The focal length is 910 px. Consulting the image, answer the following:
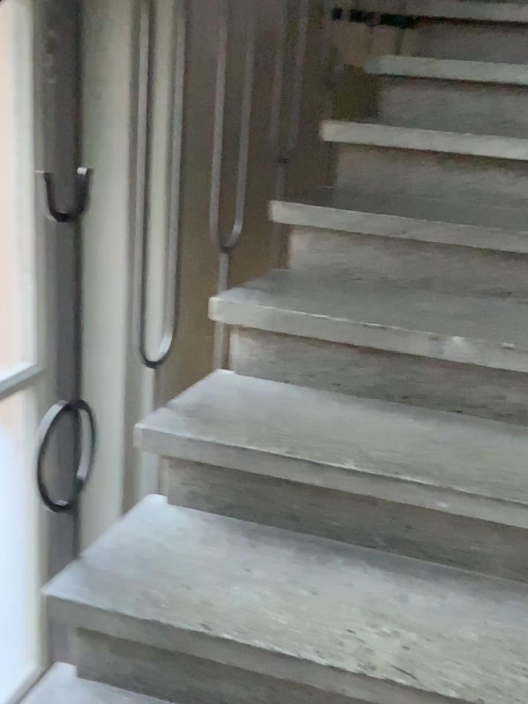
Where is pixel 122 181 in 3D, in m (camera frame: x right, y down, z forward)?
(-0.34, -0.40, 2.21)

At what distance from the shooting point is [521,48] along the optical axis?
8.55 feet

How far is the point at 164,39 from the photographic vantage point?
7.37 ft

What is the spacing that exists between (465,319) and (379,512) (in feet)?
1.53

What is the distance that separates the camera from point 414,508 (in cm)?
148

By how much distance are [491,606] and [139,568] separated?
56cm

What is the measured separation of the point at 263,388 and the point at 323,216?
48 centimetres

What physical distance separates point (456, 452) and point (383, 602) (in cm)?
31

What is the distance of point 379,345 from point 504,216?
0.59 m

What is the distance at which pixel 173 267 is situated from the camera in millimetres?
2463

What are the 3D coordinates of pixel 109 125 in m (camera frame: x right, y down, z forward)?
(-0.36, -0.52, 2.17)

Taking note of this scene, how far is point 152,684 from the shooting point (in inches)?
54.5

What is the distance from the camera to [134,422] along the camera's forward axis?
233 cm

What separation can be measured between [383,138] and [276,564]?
1.25 m

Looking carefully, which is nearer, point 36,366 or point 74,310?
point 36,366

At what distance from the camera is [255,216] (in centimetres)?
306

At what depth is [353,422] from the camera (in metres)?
1.67

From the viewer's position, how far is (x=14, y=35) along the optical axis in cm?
201

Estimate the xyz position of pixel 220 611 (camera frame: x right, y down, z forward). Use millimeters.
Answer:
(-65, 386, 1339)
